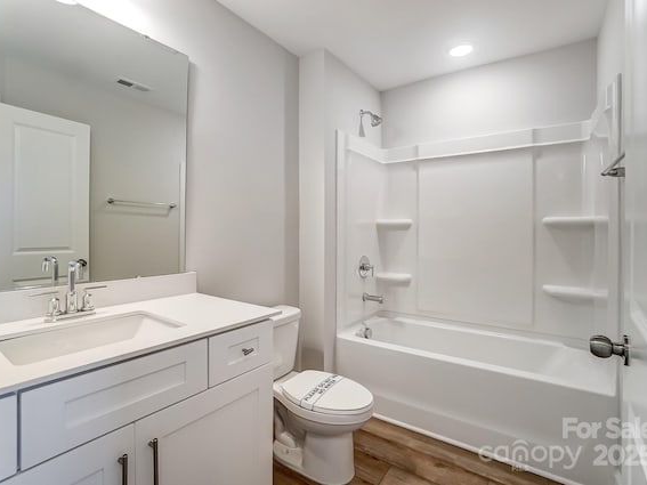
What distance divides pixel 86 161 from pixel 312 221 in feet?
4.48

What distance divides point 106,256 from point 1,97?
0.66m

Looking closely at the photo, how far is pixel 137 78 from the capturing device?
1.50 m

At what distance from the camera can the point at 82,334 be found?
3.76 feet

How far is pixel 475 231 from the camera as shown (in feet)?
8.37

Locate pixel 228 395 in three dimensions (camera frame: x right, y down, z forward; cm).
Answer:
(-34, 54, 114)

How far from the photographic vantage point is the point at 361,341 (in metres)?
2.27

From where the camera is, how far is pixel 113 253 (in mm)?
1398

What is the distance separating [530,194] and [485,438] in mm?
1638

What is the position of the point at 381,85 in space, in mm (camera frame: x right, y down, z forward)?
(509, -1390, 2863)

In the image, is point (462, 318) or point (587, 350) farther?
point (462, 318)

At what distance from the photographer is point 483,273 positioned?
99.1 inches

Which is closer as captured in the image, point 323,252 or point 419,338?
point 323,252

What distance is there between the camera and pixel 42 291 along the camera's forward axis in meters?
1.18

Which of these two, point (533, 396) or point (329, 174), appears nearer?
point (533, 396)

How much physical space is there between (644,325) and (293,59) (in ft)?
7.90

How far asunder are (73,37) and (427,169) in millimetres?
2407

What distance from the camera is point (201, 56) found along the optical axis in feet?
5.69

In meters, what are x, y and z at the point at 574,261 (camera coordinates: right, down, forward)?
(1.69, 0.13, 2.22)

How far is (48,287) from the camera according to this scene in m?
1.20

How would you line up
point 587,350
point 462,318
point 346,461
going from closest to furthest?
point 346,461 → point 587,350 → point 462,318

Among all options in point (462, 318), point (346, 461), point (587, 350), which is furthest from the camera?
point (462, 318)

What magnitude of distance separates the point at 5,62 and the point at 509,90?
2.92 m
